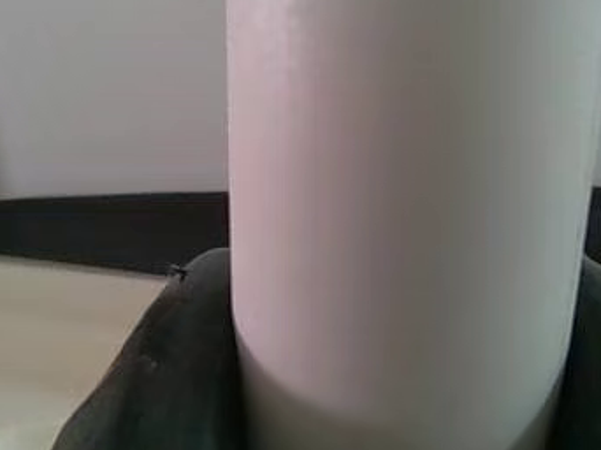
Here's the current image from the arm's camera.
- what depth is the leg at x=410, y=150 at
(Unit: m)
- 0.057 metres.
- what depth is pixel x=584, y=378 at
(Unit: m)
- 0.065 metres.
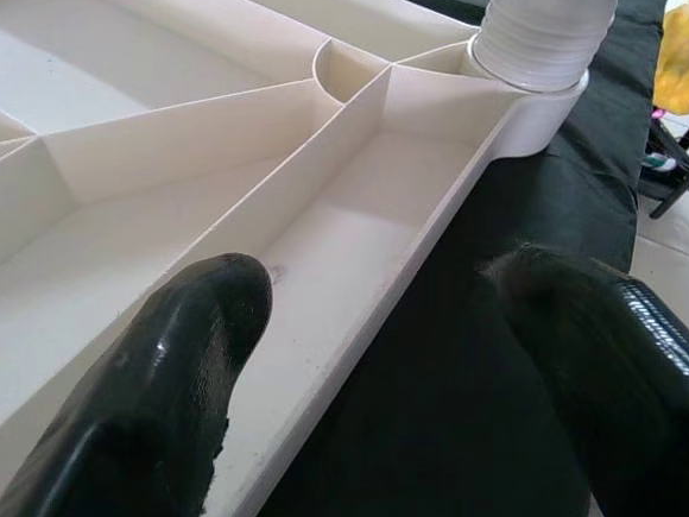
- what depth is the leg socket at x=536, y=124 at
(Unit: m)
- 0.247 metres.
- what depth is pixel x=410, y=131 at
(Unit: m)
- 0.258 metres.
